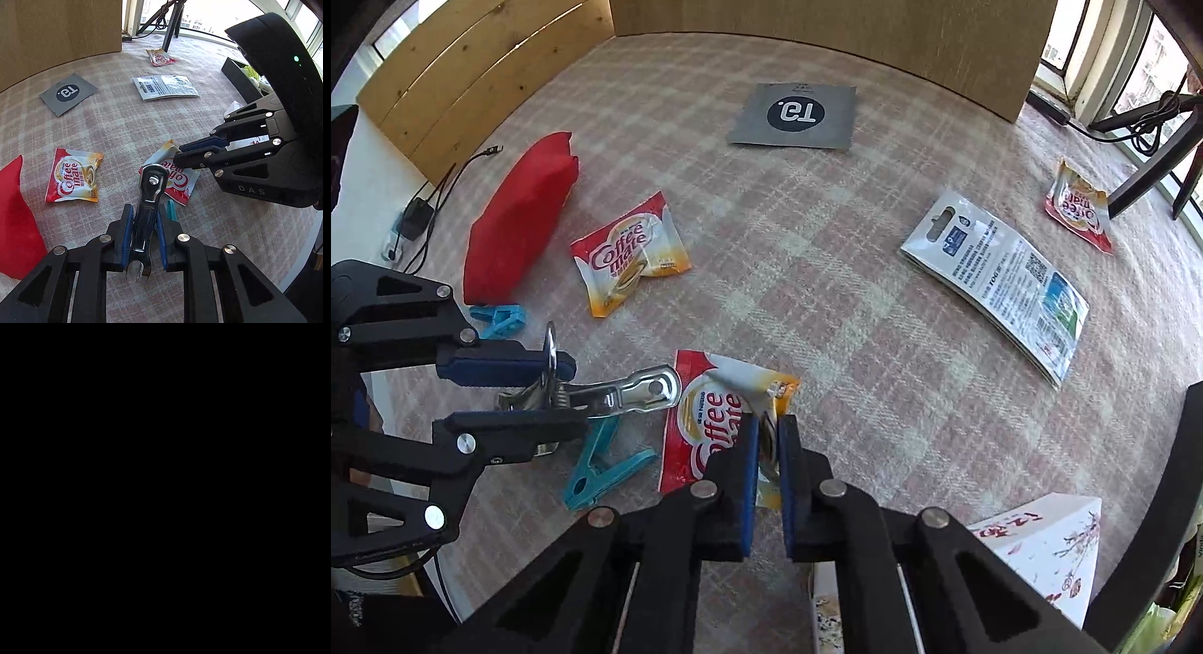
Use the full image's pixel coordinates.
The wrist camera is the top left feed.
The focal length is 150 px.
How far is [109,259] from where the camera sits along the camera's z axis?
61mm

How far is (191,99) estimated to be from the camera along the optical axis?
9.33 inches

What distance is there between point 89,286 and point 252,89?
0.376m

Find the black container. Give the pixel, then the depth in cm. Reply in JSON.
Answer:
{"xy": [239, 74], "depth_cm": 28.0}

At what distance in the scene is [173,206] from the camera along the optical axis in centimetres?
14.7

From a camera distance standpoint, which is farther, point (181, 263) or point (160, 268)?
point (160, 268)

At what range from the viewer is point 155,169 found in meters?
0.127

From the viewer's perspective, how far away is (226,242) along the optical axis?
152mm

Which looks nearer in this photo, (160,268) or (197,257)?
(197,257)

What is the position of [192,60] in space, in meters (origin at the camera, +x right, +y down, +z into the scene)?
(0.083, -0.248, 0.312)

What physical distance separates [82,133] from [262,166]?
0.184m

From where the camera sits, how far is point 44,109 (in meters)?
0.166

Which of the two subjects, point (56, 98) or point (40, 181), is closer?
point (40, 181)

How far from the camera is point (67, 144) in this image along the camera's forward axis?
15.5 centimetres

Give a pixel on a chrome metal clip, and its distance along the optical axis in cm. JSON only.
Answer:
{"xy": [147, 196], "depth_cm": 11.1}

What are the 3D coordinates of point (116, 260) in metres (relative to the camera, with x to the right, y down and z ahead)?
(-0.021, 0.048, 0.061)

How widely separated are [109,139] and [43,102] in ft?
0.447

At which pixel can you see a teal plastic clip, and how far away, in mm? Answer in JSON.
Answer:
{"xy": [171, 209], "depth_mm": 145}

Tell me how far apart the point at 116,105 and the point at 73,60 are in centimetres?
17.8

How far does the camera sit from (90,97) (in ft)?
0.623
